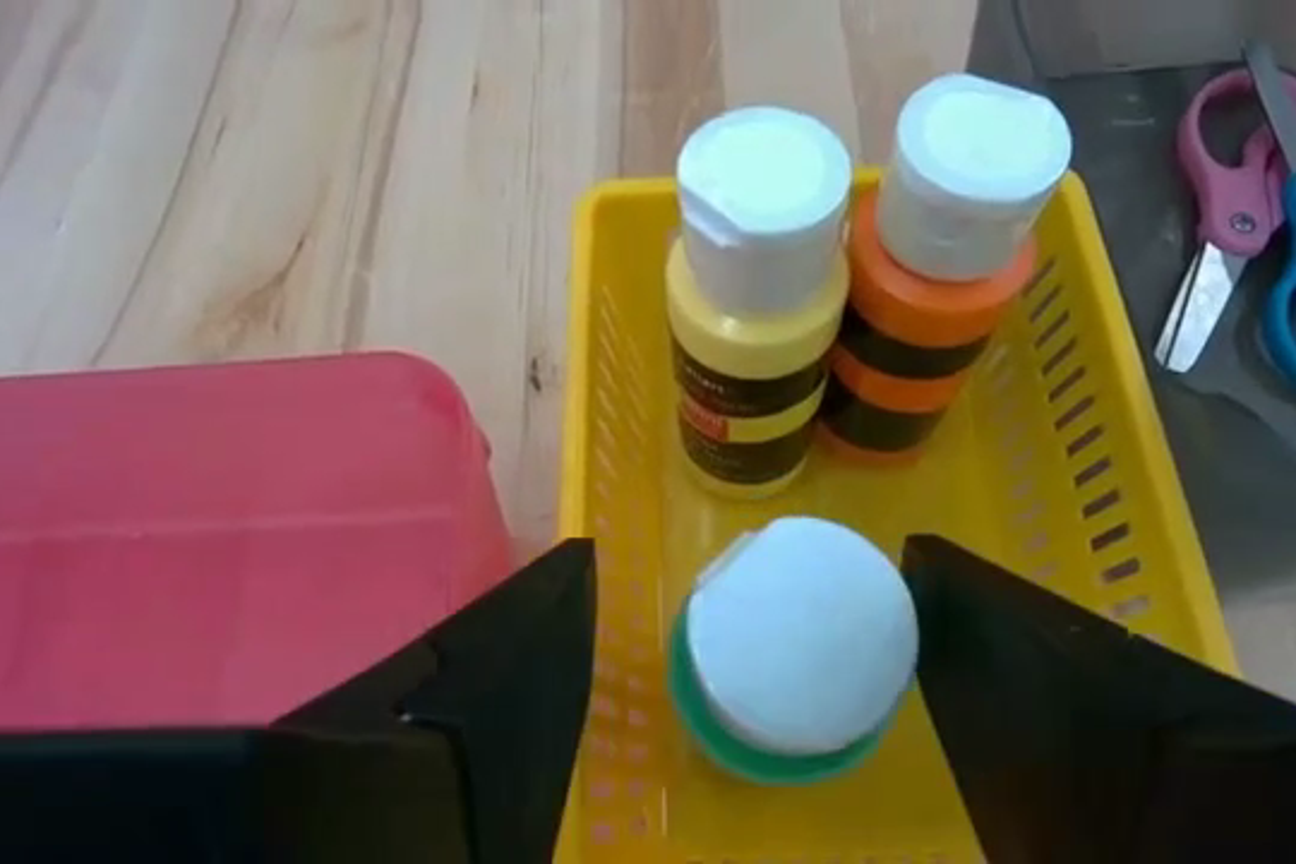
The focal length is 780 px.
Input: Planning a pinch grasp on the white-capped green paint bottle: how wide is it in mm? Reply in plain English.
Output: I'd put it at 26 mm.
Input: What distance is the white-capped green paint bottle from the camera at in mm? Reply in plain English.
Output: The white-capped green paint bottle sits about 89 mm away.
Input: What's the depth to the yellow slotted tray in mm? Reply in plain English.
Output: That's 151 mm.
